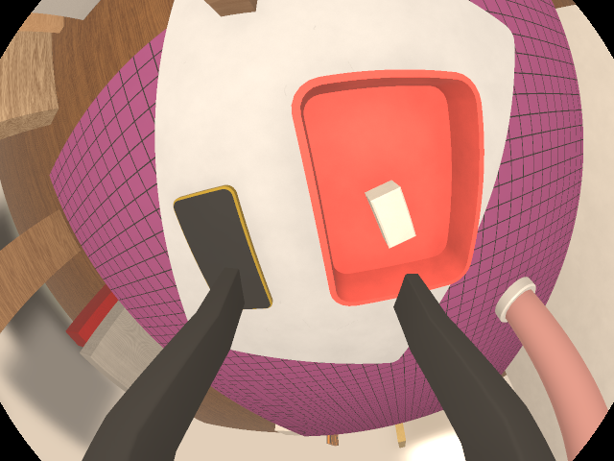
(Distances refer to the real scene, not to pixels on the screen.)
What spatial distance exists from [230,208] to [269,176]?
0.045 m

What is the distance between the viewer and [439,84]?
12.2 cm

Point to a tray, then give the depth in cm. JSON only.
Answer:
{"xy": [399, 150], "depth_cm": 16.4}

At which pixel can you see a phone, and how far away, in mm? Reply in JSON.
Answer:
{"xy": [223, 240], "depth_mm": 203}

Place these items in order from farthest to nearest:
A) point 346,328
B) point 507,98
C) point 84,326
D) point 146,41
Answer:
1. point 84,326
2. point 146,41
3. point 346,328
4. point 507,98

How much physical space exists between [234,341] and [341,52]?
379 millimetres

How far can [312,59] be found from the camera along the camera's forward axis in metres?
0.135

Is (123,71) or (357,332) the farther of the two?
(357,332)

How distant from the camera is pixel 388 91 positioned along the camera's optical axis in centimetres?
14.2

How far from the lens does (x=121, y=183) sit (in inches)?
7.37

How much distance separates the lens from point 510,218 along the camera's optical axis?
190 mm

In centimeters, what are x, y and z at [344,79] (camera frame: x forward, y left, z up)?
(10.8, -2.3, 9.0)

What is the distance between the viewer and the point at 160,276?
0.246 metres

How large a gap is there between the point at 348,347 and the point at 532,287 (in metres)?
0.335

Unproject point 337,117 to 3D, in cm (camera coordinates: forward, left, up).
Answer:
(15.5, -2.4, 8.8)

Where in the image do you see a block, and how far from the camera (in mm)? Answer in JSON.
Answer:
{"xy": [390, 213], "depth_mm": 164}

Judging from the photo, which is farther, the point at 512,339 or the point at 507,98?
the point at 512,339

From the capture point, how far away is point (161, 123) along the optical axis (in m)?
0.158

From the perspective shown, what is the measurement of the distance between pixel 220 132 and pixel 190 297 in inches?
8.38

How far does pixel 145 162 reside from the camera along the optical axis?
0.581ft
